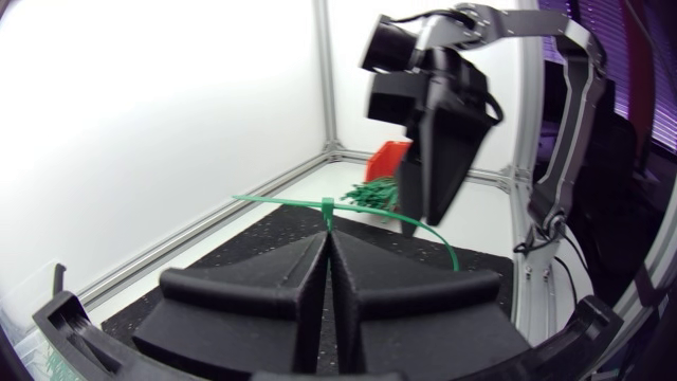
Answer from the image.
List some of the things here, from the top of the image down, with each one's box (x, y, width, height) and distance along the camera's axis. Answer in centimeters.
- red plastic bin: [365, 141, 45, 41], 69.1 cm
- black speckled mat: [102, 205, 411, 169], 56.5 cm

